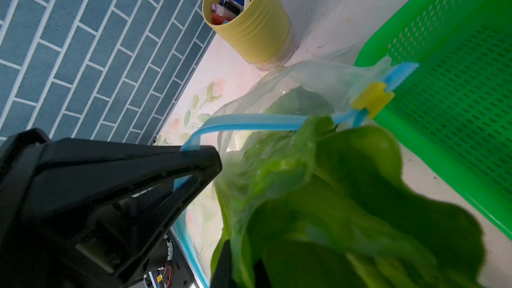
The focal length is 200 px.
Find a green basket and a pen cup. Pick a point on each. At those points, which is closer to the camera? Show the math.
Green basket: pixel (450, 113), depth ~ 25.6 cm
Pen cup: pixel (256, 33), depth ~ 31.8 cm
Depths: 25.6 < 31.8
Closer: green basket
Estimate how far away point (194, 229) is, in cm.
44.7
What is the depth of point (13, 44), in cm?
36.7
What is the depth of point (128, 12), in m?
0.46
